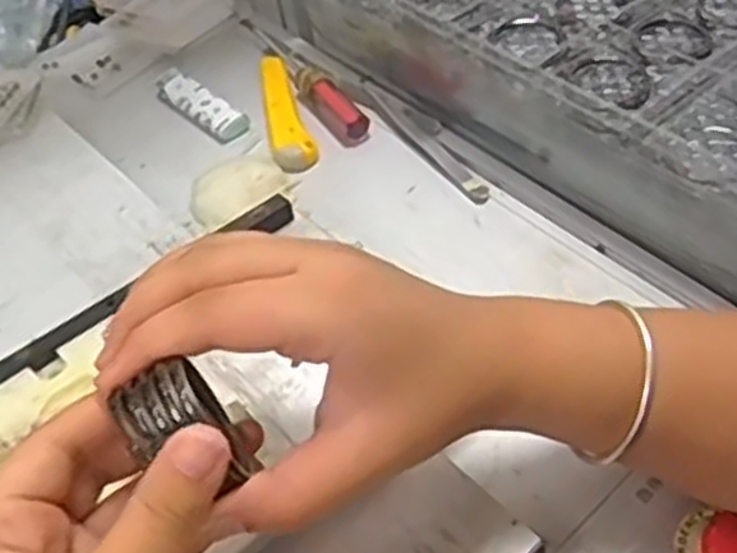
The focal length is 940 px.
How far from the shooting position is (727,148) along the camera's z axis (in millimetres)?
449

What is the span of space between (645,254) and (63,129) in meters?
0.35

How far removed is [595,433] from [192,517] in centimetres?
15.2

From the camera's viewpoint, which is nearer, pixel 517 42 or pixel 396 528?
pixel 396 528

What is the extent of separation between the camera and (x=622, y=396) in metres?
0.34

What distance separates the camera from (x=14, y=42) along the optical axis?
88.5cm

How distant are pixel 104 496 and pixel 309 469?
7.7cm

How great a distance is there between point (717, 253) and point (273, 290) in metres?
0.25

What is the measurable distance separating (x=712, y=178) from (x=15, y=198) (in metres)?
0.38

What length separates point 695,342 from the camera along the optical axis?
14.00 inches

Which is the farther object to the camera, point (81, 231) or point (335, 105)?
point (335, 105)

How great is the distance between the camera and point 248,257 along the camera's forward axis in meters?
0.32

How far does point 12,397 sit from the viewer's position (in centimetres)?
42.4

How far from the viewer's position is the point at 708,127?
46.0 cm

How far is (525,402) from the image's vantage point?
0.33 meters

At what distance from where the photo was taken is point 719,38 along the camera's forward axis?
52.0cm

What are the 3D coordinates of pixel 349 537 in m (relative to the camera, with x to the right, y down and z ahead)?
(-0.005, 0.101, 0.386)

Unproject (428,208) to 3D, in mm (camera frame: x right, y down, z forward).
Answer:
(35, -39, 539)

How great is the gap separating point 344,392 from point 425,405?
2.7 centimetres

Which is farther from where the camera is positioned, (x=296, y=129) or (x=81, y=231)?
(x=296, y=129)

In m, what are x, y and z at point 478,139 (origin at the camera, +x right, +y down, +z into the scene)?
(0.068, -0.084, 0.569)

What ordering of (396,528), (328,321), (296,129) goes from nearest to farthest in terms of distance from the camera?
(328,321) < (396,528) < (296,129)

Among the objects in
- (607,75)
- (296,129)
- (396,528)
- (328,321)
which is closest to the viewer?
(328,321)
